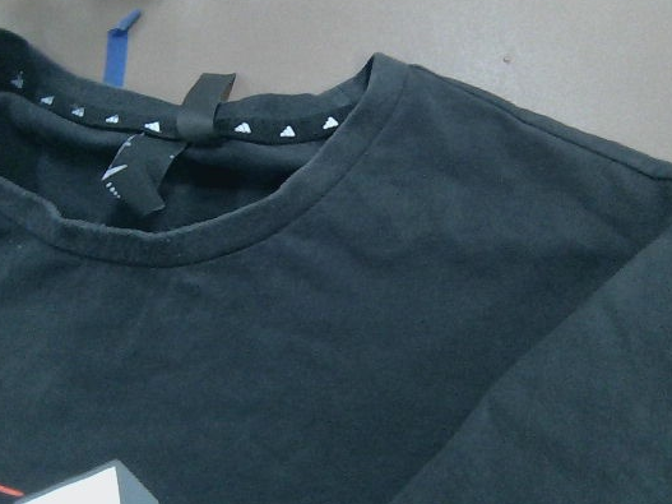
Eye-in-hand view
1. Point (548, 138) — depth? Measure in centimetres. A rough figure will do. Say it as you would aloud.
twenty-six centimetres
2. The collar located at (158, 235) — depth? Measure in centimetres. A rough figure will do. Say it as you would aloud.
twenty-four centimetres
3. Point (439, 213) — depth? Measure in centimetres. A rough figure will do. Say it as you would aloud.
twenty-five centimetres
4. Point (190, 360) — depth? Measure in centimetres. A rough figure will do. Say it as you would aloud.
twenty-three centimetres
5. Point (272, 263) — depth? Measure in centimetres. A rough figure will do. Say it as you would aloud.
twenty-four centimetres
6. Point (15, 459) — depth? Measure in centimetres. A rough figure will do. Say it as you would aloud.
twenty-one centimetres
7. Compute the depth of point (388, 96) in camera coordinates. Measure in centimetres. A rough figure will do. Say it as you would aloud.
twenty-six centimetres
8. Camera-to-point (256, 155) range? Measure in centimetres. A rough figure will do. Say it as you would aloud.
twenty-five centimetres
